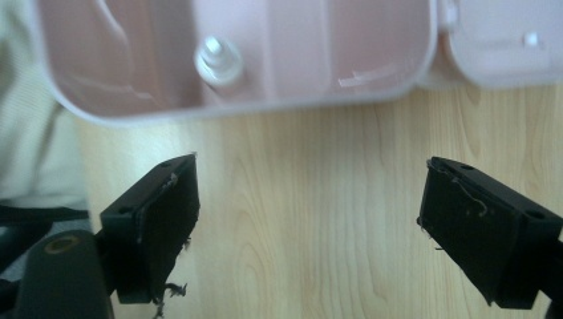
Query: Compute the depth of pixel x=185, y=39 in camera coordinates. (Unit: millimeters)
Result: Depth: 225 mm.
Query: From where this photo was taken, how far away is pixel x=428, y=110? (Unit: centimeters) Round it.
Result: It's 26 cm away.
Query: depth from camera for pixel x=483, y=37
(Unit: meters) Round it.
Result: 0.25 m from the camera.
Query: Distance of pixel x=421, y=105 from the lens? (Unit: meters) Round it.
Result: Estimated at 0.26 m.
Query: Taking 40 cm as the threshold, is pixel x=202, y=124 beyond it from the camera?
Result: No.
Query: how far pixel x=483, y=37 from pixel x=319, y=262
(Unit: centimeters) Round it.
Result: roughly 25 cm
